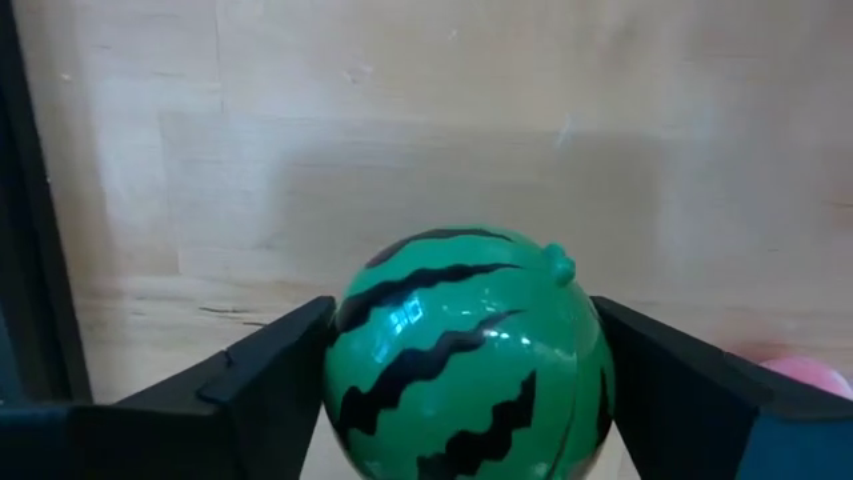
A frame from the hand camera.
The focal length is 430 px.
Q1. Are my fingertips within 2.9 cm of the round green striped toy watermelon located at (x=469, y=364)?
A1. no

